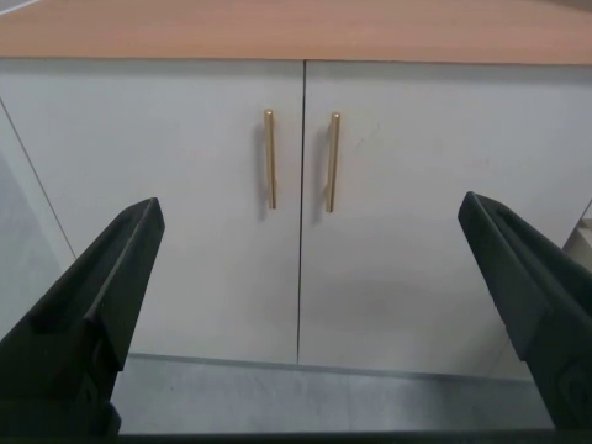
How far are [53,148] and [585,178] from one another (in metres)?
0.706

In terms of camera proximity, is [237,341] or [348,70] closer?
[348,70]

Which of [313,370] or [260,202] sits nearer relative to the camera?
[260,202]

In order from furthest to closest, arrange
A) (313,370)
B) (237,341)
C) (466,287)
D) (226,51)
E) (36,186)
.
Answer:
(313,370) > (237,341) > (466,287) > (36,186) > (226,51)

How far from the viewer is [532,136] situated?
48.8cm

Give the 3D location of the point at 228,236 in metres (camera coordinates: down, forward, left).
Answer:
(0.023, 0.623, 0.105)

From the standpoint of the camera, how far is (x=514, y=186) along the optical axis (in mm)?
537

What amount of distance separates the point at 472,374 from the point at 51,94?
0.896m

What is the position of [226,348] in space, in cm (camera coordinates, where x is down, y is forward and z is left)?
(26.3, 82.3, 14.5)

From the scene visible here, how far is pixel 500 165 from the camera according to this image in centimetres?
51.8

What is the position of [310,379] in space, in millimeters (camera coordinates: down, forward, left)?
(366, 927, -32)

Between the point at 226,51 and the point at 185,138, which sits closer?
the point at 226,51

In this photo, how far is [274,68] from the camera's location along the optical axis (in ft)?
1.486

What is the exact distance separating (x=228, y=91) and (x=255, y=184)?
0.438 feet

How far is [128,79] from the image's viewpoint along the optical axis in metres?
0.471

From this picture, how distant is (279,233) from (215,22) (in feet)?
0.994

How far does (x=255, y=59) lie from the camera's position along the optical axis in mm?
448

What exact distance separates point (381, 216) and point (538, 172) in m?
0.205

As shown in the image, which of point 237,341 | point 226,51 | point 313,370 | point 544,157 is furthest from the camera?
point 313,370

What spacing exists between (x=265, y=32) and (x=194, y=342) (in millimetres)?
607

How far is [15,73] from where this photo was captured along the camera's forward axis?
0.475m

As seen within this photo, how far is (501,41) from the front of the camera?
45.2 cm

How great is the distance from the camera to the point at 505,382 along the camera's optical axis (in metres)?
0.927
